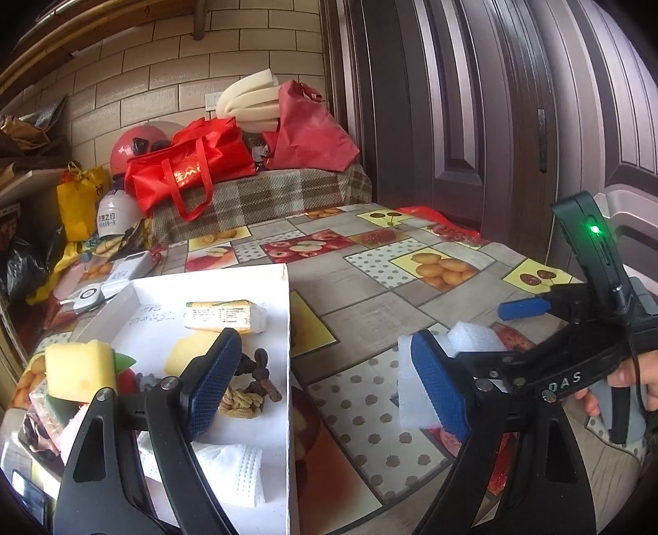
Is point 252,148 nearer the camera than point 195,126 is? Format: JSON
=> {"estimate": false}
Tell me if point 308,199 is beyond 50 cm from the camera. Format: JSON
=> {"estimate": true}
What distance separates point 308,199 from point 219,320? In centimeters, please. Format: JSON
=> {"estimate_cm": 63.5}
